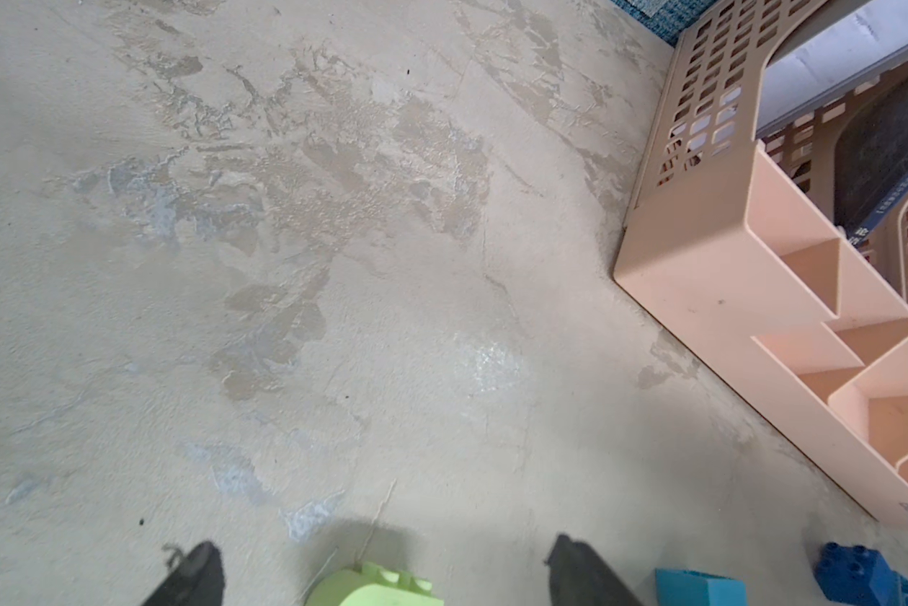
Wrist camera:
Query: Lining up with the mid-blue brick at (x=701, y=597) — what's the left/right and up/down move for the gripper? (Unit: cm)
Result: 16.1cm right, then 16.3cm down.
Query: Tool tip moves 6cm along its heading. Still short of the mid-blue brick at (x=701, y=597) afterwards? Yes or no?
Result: Yes.
